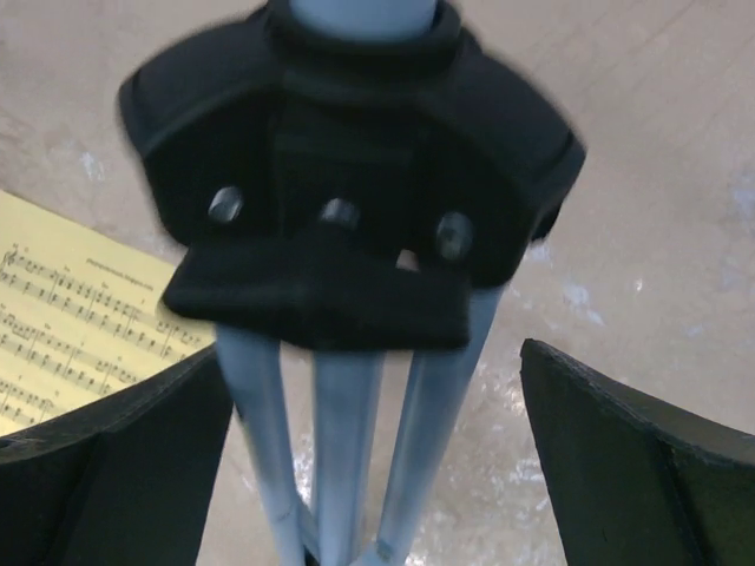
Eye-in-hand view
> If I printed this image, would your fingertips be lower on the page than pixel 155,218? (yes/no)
Yes.
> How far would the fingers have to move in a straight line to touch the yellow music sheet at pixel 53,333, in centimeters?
About 30.1 centimeters.
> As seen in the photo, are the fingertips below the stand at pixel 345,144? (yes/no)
Yes.
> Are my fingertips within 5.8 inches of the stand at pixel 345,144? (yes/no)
Yes.
